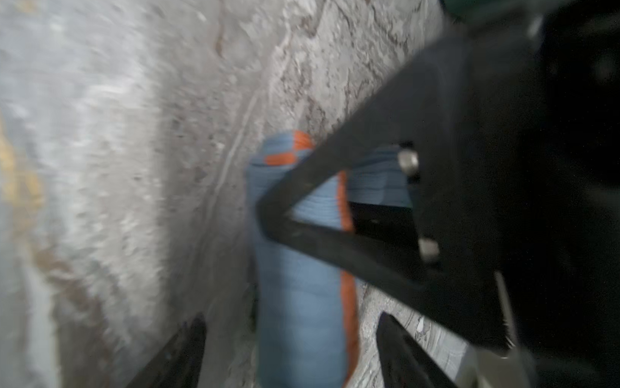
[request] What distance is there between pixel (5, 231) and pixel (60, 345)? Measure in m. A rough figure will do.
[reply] 0.04 metres.
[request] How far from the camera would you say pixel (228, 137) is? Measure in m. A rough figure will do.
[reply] 0.10 metres.
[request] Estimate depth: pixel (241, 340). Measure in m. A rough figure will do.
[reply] 0.13 metres.
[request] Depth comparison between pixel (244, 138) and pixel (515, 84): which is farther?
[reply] Pixel (244, 138).
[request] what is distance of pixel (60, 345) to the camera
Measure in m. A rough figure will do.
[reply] 0.08 metres.
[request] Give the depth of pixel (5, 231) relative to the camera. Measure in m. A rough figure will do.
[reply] 0.06 metres.
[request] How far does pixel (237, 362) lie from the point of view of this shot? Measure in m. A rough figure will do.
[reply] 0.13 metres.
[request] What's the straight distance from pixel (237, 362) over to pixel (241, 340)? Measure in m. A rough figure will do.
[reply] 0.01 metres.
